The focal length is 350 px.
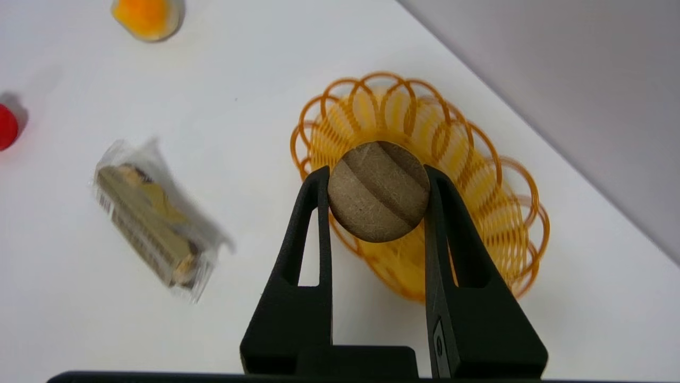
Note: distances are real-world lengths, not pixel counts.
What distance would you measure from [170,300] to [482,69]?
0.323 metres

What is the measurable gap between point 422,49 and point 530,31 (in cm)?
10.3

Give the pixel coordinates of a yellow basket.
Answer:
[477, 212]

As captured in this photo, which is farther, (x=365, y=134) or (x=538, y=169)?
(x=538, y=169)

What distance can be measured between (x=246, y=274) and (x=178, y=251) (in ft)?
0.174

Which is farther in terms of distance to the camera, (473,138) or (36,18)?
(36,18)

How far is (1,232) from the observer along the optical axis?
288 mm

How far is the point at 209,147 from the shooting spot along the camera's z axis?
0.302 meters

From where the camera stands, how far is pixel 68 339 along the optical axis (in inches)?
10.11

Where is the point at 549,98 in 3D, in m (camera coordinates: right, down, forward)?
(0.157, -0.073, 0.260)

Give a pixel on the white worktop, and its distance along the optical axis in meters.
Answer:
(80, 330), 0.259 meters

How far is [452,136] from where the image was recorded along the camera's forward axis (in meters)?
0.251

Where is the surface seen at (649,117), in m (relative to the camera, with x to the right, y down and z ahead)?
(0.185, -0.046, 0.205)

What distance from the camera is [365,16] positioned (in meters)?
0.339

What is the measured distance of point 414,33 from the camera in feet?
1.079

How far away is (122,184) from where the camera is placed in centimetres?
25.3

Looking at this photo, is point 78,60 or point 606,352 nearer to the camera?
point 606,352

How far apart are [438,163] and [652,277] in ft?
0.580

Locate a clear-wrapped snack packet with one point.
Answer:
(154, 224)

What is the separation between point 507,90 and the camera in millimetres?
294
